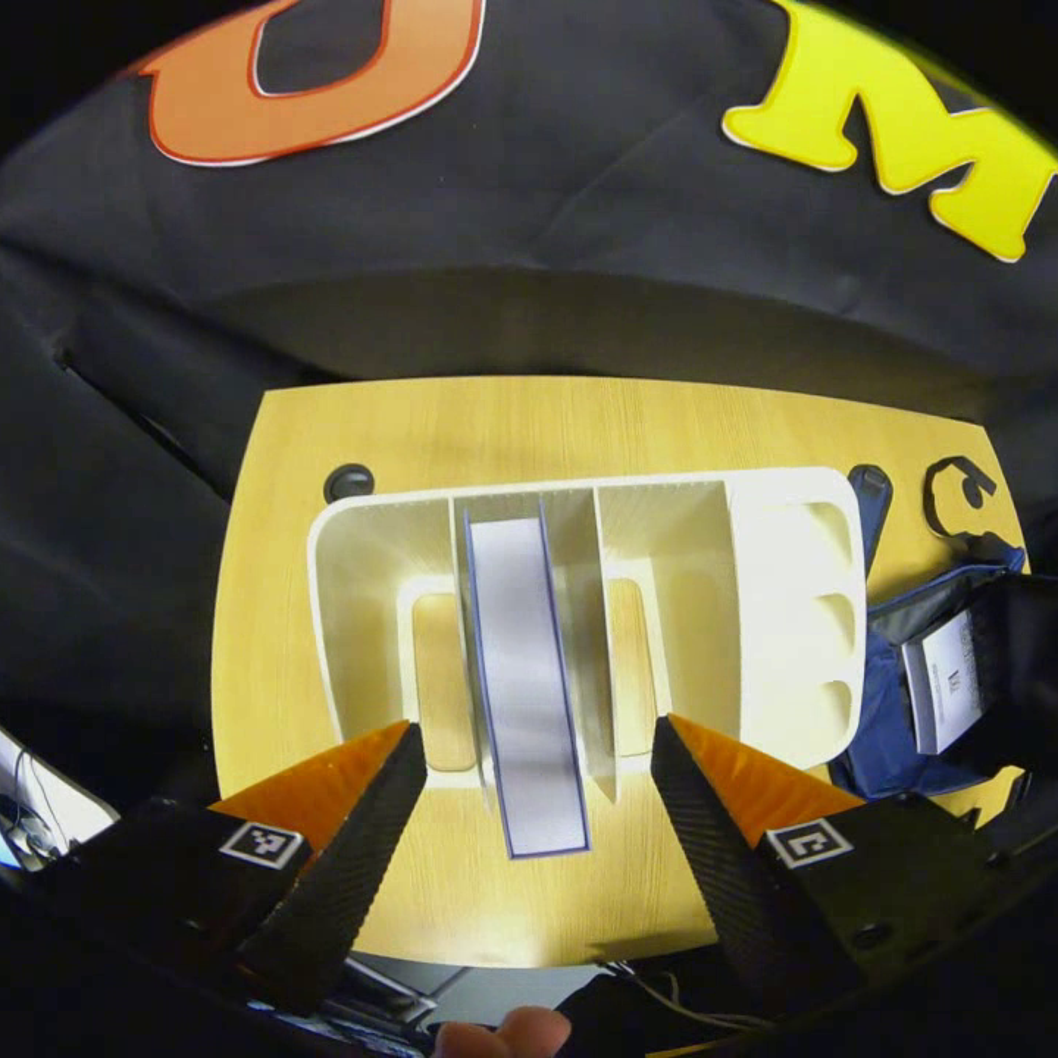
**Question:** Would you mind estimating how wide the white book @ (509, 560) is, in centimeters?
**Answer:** 3

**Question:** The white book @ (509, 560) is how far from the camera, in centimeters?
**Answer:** 18

